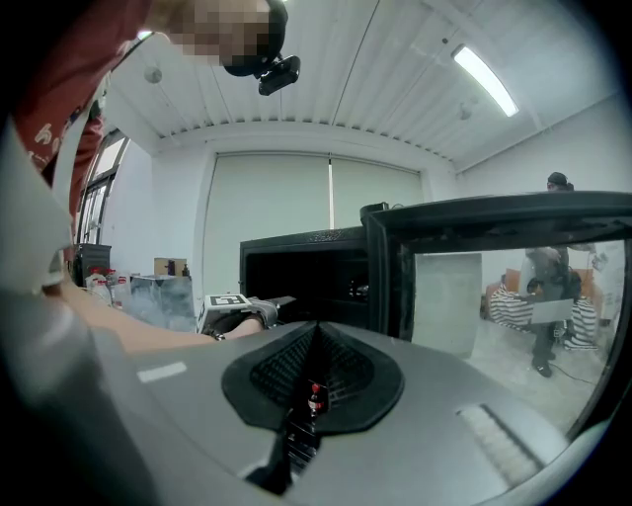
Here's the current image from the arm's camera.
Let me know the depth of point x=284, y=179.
About 1.95 m

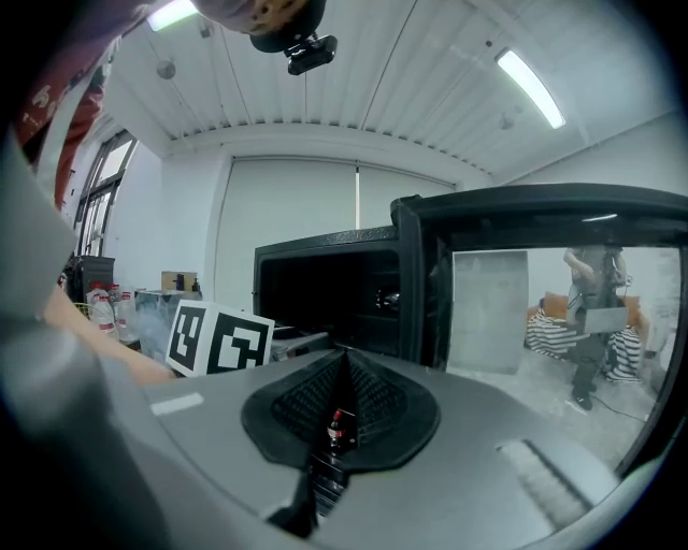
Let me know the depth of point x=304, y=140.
About 1.68 m

